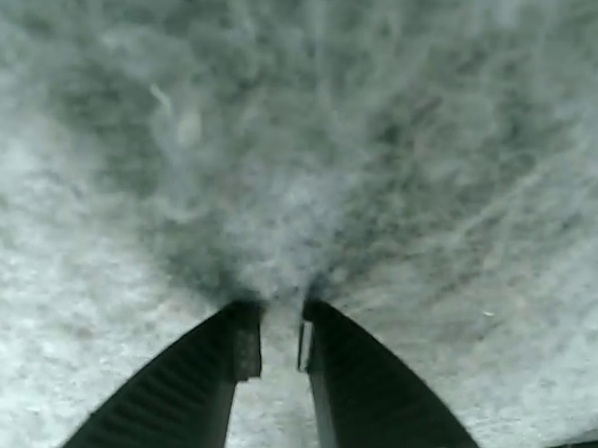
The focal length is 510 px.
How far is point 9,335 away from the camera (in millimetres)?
123

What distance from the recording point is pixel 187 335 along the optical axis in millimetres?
110

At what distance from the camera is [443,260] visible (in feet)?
0.395

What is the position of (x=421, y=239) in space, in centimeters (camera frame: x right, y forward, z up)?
(2.7, 11.3, -0.4)

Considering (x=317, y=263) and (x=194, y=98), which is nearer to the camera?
(x=194, y=98)

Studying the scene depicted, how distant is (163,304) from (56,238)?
3.1 cm

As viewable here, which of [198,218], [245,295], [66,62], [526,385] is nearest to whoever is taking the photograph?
[66,62]

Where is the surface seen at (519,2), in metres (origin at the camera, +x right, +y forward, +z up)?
(0.030, 0.071, 0.030)

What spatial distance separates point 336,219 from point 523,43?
45mm

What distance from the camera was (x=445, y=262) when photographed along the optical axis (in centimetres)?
12.2

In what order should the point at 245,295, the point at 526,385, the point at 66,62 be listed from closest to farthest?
the point at 66,62 → the point at 245,295 → the point at 526,385

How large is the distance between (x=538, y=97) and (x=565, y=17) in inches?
0.55

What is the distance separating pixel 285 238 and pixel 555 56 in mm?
58

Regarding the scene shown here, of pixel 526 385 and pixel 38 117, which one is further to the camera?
pixel 526 385

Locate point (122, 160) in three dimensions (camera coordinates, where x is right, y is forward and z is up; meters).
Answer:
(-0.029, 0.085, 0.010)

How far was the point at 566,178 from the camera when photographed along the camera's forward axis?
0.101 meters

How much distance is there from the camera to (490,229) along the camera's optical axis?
0.113 m

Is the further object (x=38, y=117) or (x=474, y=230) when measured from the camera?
(x=474, y=230)

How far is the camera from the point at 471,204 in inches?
4.14

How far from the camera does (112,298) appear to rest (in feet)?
0.381

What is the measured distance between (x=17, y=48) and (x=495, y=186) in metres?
0.084

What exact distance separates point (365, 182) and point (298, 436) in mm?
147

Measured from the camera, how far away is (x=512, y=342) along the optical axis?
0.536ft
